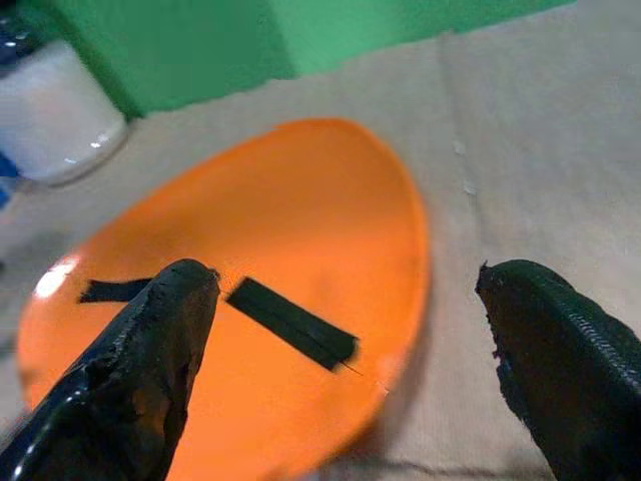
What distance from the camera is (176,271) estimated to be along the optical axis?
8.9 centimetres

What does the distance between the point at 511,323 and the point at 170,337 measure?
6.8cm

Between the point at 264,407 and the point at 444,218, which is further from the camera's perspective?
the point at 444,218

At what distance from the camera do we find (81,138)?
386mm

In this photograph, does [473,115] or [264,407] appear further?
[473,115]

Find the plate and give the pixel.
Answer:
(301, 219)

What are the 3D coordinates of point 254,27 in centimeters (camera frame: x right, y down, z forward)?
(-5.9, -18.8, 36.2)

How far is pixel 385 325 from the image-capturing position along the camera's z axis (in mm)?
175

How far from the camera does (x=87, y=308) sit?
0.815 ft

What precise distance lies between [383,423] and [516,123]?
200 millimetres

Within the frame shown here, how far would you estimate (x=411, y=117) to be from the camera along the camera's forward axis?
0.965 feet

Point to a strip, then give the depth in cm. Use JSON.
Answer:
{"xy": [293, 323], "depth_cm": 19.6}

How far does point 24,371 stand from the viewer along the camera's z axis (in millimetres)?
217

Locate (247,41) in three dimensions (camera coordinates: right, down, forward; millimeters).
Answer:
(-67, -180, 373)

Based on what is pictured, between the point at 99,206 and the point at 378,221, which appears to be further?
the point at 99,206

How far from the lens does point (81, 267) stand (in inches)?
10.52

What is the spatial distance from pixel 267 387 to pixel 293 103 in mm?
265

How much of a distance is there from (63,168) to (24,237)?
0.076 m

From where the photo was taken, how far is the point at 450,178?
0.238m
